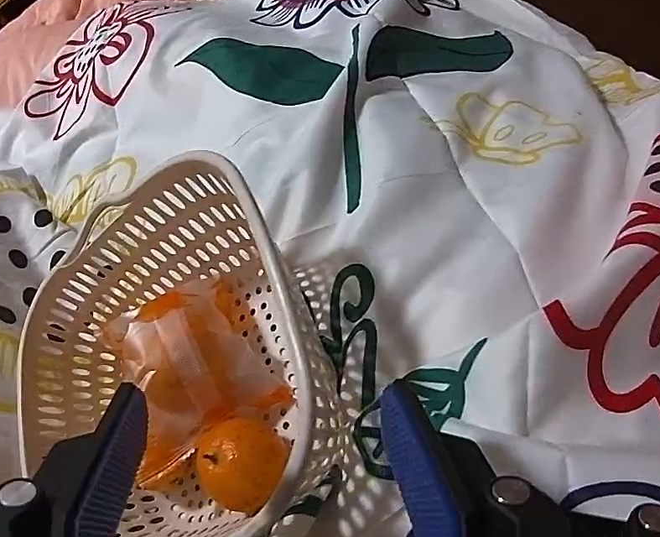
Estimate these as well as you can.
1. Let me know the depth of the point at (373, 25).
32.9 cm
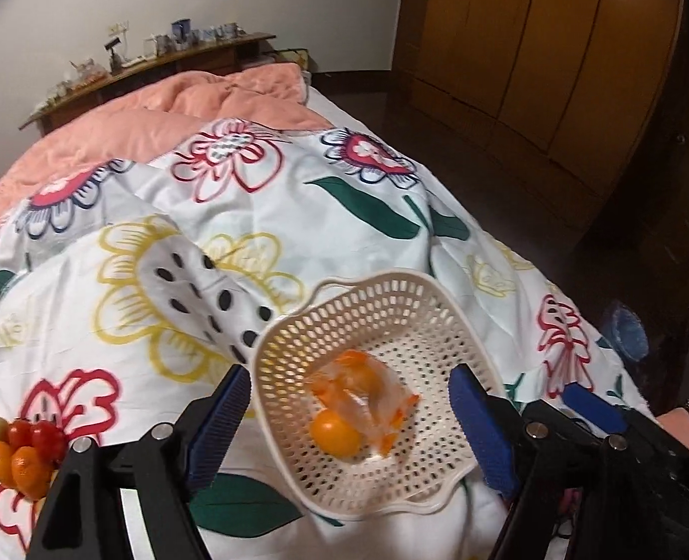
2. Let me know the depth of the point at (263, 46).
203.6 cm
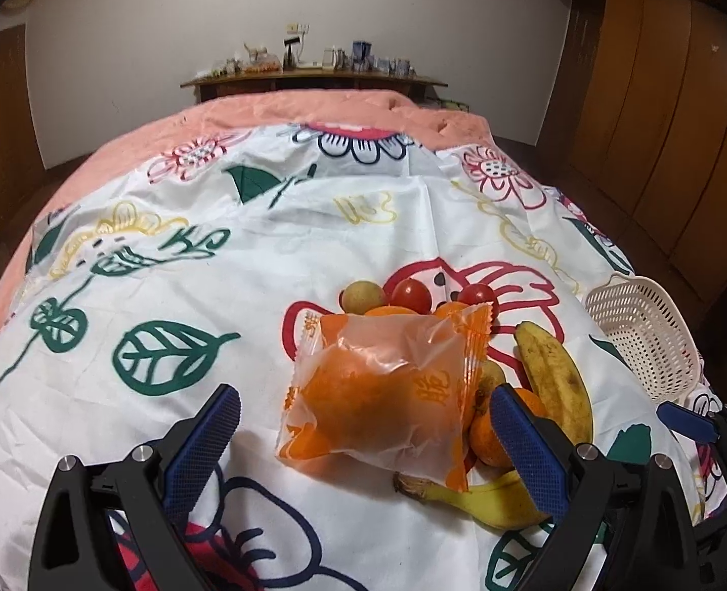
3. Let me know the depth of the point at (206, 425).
8.1 cm
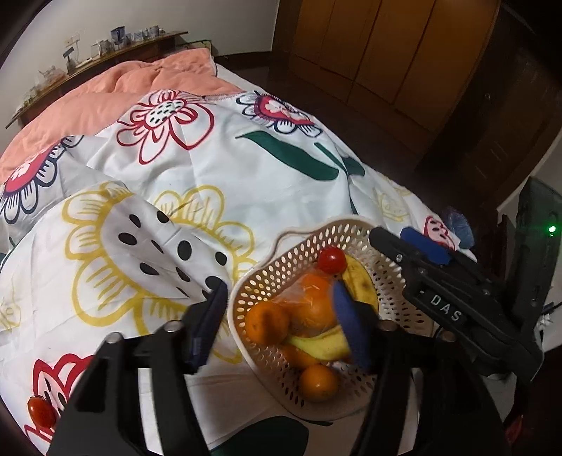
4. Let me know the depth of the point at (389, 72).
106.0 cm
